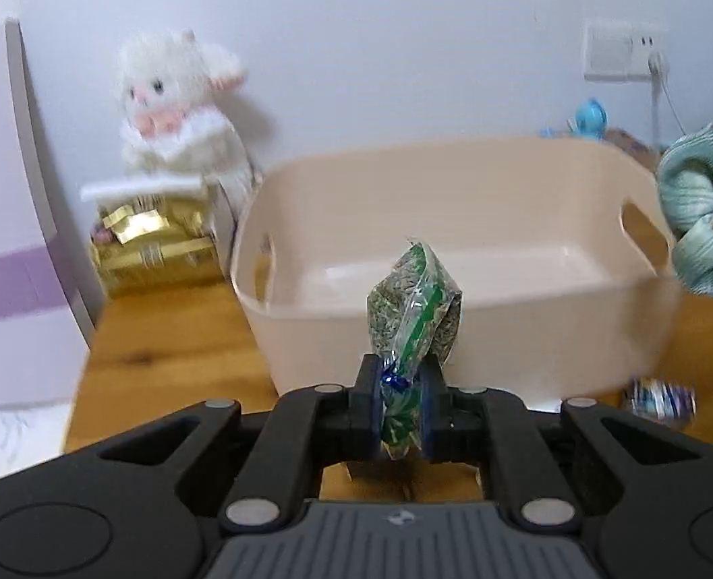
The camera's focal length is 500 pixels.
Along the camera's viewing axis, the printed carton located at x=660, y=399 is 0.282 m out.
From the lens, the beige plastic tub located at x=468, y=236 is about 0.446 m away.
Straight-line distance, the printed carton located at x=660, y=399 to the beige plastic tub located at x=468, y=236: 0.226 m.
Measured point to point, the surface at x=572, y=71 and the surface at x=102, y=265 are 0.668 m apart.
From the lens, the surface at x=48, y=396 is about 0.665 m away.
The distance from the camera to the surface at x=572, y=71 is 0.644 m.
